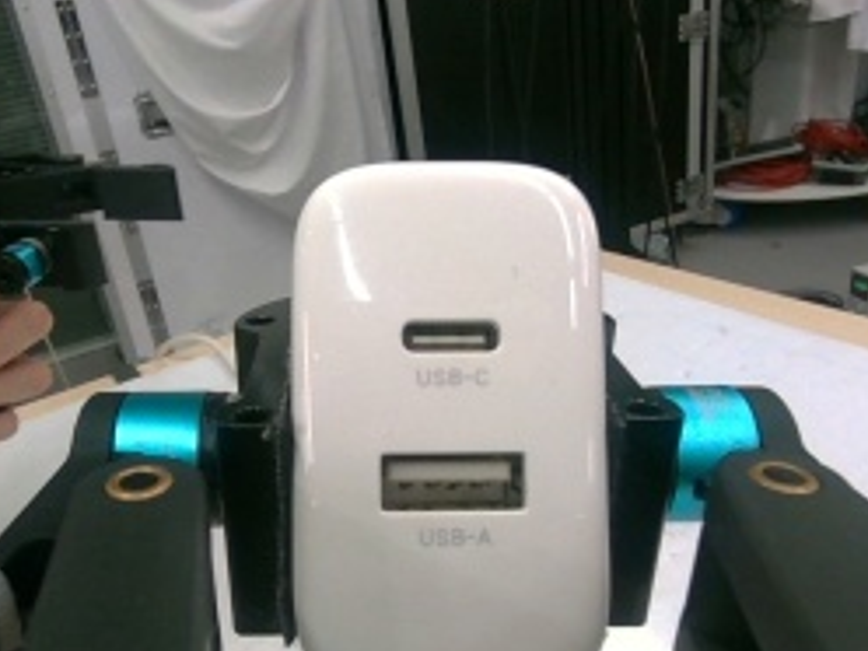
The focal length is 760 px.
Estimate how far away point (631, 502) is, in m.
0.089
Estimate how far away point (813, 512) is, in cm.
7.0
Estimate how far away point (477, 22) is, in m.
1.793
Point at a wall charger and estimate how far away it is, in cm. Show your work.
Pixel: (446, 309)
Opposite edges: (295, 430), (603, 430)
Span in the image = 603 - 295 = 308 px
Real span ≈ 3.4 cm
Depth = focal length · real span / span in the image = 760 · 3.4 / 308 = 8.4 cm
